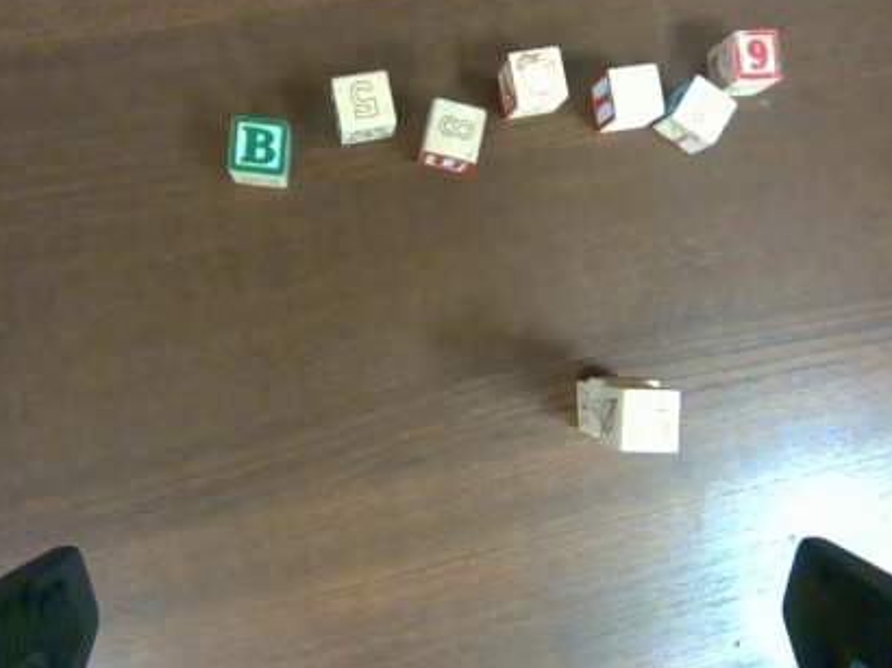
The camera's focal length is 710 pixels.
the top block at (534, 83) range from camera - 399 millimetres
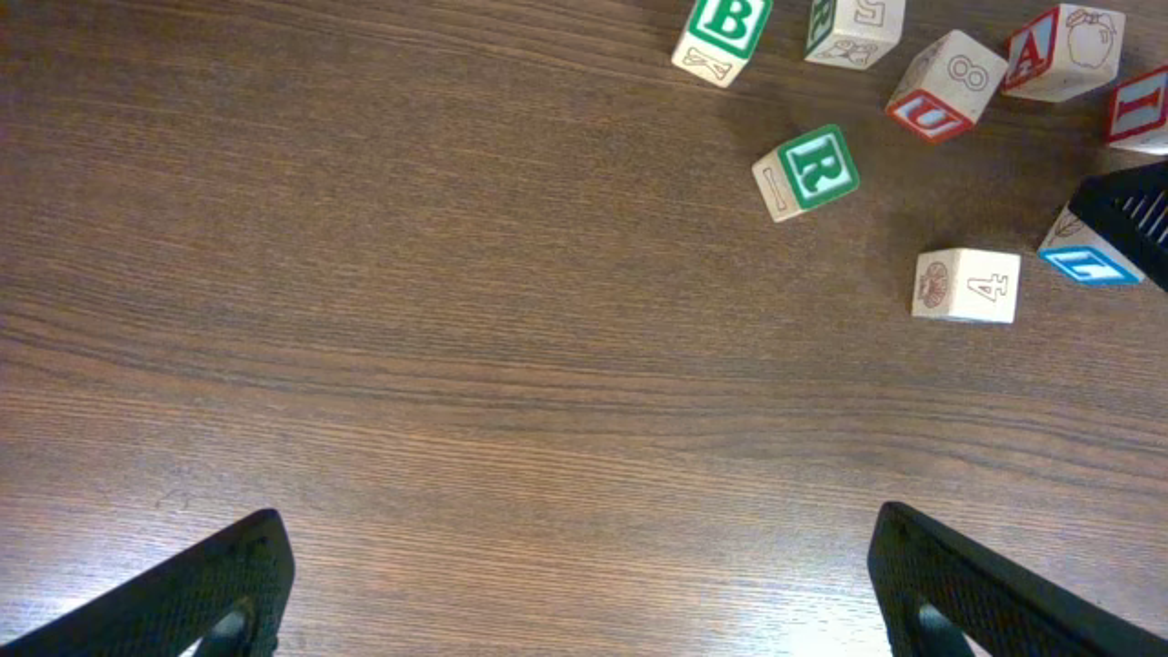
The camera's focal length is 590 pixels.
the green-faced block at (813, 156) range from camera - 252 millimetres
